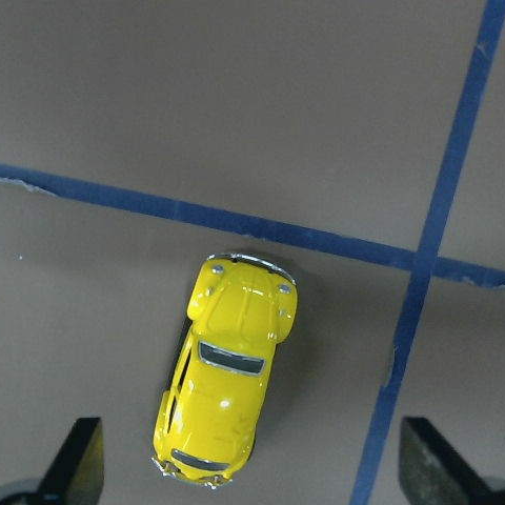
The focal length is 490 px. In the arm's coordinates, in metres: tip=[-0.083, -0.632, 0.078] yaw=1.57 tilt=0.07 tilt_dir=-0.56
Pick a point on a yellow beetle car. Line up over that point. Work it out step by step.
Yellow beetle car: pixel (241, 310)
Where the gripper would land: (243, 371)
Gap right in the picture ≈ -0.001 m
Gap up in the picture ≈ 0.025 m
Picture right, in the arm's axes = (cos(yaw), sin(yaw)) = (cos(1.57), sin(1.57)) = (0.001, 1.000)
Picture up, in the arm's axes = (-sin(yaw), cos(yaw)) = (-1.000, 0.001)
Move = gap right · picture right + gap up · picture up = -0.001 · (0.001, 1.000) + 0.025 · (-1.000, 0.001) = (-0.025, -0.001) m
Goal = tip + move = (-0.083, -0.632) + (-0.025, -0.001) = (-0.108, -0.633) m
Distance to move = √((-0.025)² + (-0.001)²) = 0.025 m
Lined up before the move (within 0.02 m)? 0.025 ≥ 0.02, so no
